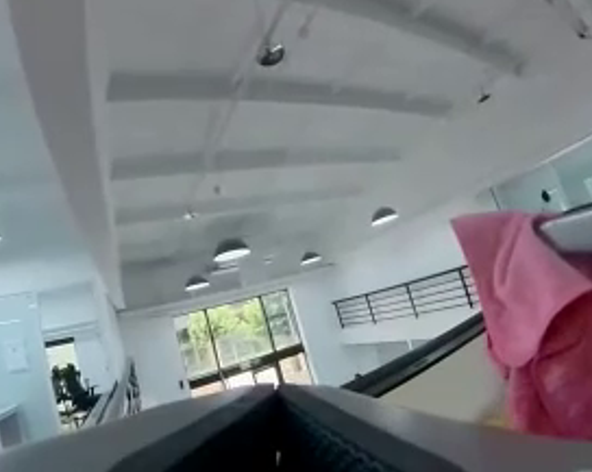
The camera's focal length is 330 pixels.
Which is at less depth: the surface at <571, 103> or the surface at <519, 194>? the surface at <571, 103>
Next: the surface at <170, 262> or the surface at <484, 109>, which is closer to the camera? the surface at <484, 109>
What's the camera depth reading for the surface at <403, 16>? approximately 9.8 ft
